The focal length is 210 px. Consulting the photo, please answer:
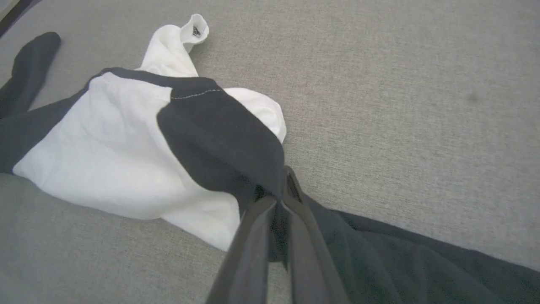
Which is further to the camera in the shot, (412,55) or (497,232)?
(412,55)

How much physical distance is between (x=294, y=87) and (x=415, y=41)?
0.414ft

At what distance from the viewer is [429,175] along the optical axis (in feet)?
0.505

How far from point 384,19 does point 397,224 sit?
0.655ft

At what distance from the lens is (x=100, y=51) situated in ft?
0.875

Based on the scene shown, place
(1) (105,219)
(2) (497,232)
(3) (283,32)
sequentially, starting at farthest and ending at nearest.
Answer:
(3) (283,32) → (1) (105,219) → (2) (497,232)

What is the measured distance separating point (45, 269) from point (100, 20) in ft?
1.092

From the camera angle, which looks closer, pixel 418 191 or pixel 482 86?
pixel 418 191

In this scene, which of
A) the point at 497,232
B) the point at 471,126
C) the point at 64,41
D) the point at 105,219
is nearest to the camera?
the point at 497,232

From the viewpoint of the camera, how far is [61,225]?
0.638ft

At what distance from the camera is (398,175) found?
0.515 ft

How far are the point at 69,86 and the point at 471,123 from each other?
1.421 feet

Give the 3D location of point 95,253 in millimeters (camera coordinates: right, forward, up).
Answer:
(-157, 181, -92)

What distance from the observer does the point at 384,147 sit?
16.6 centimetres

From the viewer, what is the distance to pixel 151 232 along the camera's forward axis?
0.581 feet

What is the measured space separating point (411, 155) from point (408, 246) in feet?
0.222

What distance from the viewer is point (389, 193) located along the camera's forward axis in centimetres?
15.4

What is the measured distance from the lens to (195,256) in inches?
6.54

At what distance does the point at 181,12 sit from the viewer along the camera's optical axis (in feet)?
0.869

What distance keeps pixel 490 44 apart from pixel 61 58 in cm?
51.8

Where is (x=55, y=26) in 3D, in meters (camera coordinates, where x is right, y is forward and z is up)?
(-0.364, 0.330, 0.212)

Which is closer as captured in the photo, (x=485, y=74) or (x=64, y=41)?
(x=485, y=74)

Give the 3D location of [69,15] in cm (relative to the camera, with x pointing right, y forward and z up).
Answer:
(-34.5, 33.7, 23.4)
